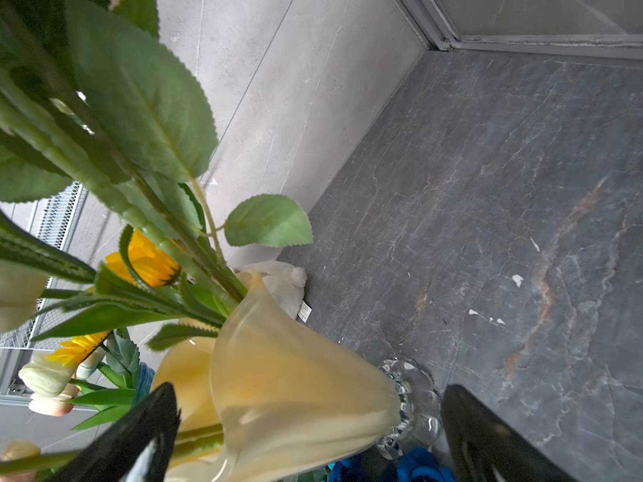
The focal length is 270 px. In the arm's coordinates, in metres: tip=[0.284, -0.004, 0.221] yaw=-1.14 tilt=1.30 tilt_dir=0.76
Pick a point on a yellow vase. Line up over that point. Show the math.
Yellow vase: at (303, 404)
Spot straight below the gripper: (534, 440)
Offset right in the image ≈ -0.061 m
Offset up in the image ≈ 0.011 m
Image right, in the arm's axes = (cos(yaw), sin(yaw)) = (cos(-1.14), sin(-1.14)) = (0.418, -0.909)
Image up, in the arm's axes = (-sin(yaw), cos(yaw)) = (0.909, 0.418)
Move = offset right × image right + offset up × image up = -0.061 × (0.418, -0.909) + 0.011 × (0.909, 0.418) = (-0.015, 0.060) m
Goal = tip + move = (0.284, -0.004) + (-0.015, 0.060) = (0.269, 0.056) m
Distance to move = √((-0.015)² + 0.060²) = 0.062 m
Lined up to begin with (within 0.02 m)? 0.062 ≥ 0.02, so no
